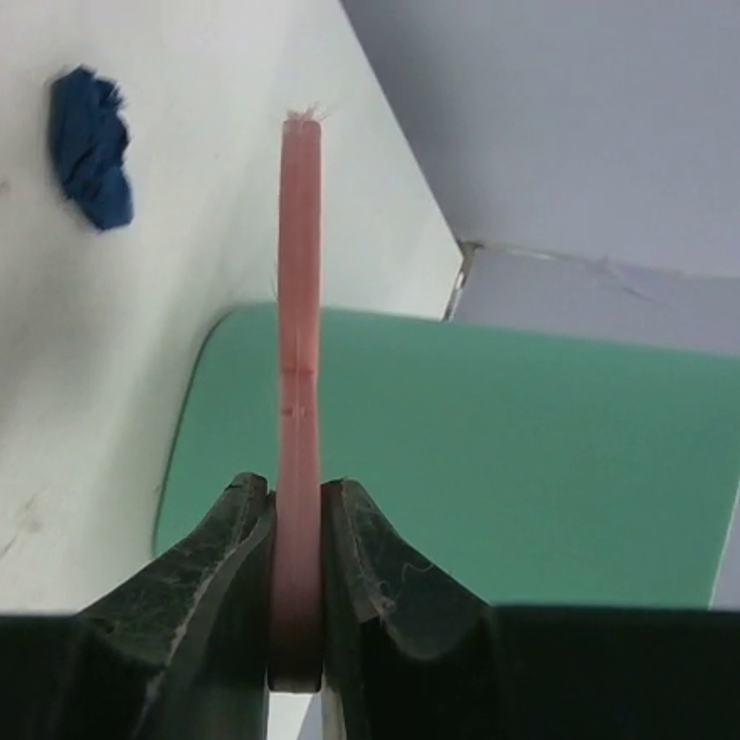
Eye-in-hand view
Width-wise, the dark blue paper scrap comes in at 3.1 centimeters.
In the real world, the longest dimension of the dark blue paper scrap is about 6.2 centimeters.
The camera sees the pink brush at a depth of 16.5 centimeters.
